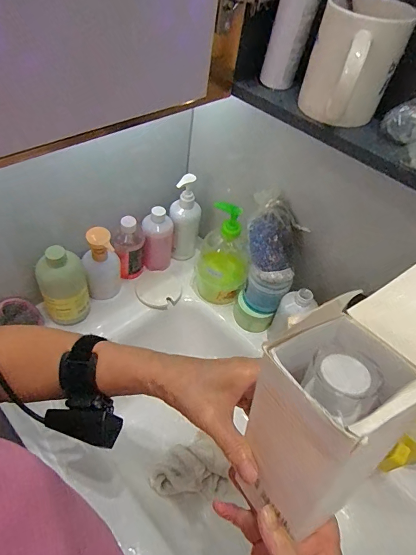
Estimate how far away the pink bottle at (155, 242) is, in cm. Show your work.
Opposite edges: (157, 206), (157, 271)
Actual size ≈ 12.0 cm
Apparent size = 271 - 206 = 65 px
Focal length ≈ 370 px
Depth = focal length · actual size / apparent size = 370 · 12.0 / 65 = 68.3 cm
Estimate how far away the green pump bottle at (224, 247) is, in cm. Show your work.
Opposite edges: (236, 205), (212, 304)
Actual size ≈ 17.5 cm
Apparent size = √((236 - 212)² + (304 - 205)²) = 102 px
Depth = focal length · actual size / apparent size = 370 · 17.5 / 102 = 63.5 cm
